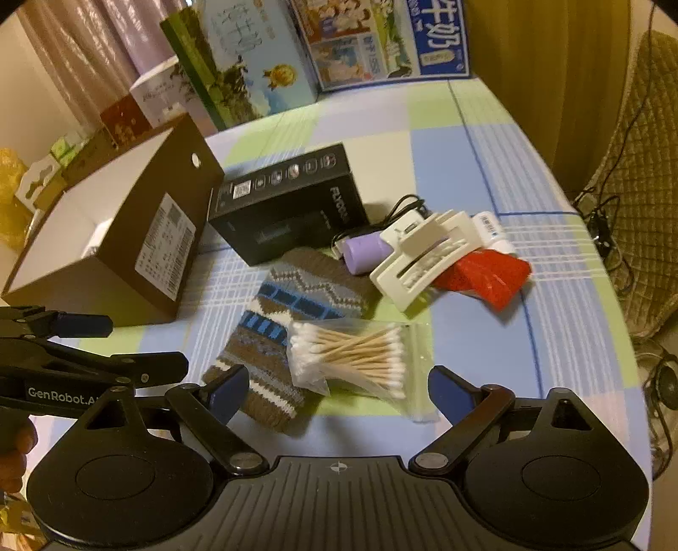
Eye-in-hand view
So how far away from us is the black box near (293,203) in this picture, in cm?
Maybe 24.9 centimeters.
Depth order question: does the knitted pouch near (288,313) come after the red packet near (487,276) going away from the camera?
yes
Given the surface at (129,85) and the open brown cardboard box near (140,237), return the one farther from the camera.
That would be the surface at (129,85).
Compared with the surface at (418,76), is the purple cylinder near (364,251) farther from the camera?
no
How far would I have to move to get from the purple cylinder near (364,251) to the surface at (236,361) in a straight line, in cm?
12.9 centimeters or so.
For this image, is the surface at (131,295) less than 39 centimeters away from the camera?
yes
